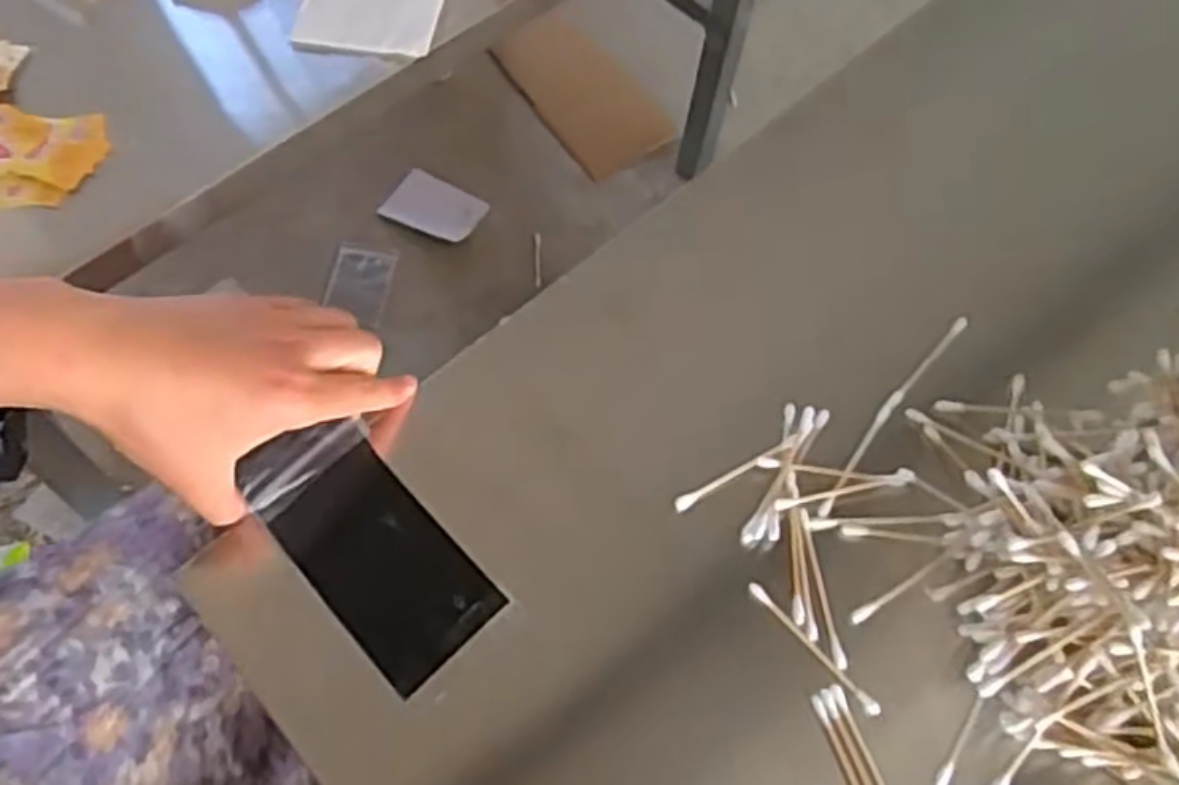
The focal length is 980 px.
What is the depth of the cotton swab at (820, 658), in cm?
42.9
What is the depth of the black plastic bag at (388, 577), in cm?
44.4
